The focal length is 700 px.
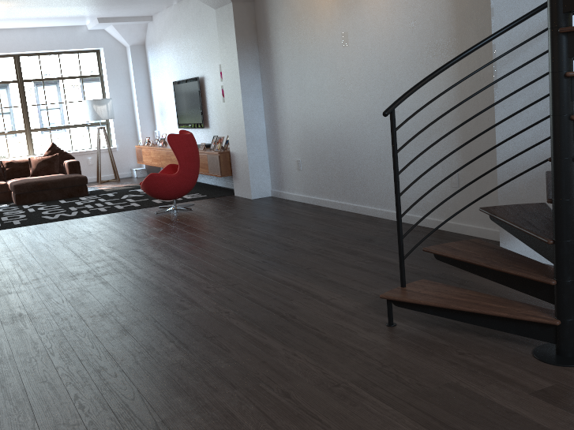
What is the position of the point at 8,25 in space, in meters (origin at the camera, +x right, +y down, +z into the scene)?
(-4.95, -3.36, 12.43)

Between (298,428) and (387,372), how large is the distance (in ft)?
2.11

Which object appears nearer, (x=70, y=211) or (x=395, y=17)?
(x=395, y=17)

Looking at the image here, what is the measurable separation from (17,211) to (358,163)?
551cm

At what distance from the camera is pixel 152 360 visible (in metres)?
3.69

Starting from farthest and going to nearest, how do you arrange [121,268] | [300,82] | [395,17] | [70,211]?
[70,211] > [300,82] > [395,17] > [121,268]

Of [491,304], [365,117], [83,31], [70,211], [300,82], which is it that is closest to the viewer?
[491,304]

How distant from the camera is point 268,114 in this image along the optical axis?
9192 mm

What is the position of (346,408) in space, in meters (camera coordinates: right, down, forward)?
(0.25, 0.81, 2.94)

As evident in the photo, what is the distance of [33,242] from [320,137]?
339 centimetres

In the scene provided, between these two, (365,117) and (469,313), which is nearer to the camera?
(469,313)

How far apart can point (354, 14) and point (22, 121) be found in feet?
28.2

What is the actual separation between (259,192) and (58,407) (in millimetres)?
6329

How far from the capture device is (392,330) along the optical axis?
3.82 m

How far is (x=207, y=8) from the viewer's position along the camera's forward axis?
10.5m

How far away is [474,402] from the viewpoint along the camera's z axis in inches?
113

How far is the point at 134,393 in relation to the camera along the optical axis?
3.29 metres

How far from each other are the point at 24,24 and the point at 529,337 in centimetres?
1148

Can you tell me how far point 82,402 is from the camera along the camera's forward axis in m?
3.23

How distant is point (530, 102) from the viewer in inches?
188

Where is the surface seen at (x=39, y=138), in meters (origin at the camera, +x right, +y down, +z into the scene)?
(-4.83, -1.49, 13.61)

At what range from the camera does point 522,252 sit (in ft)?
16.6

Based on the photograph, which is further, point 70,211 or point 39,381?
point 70,211
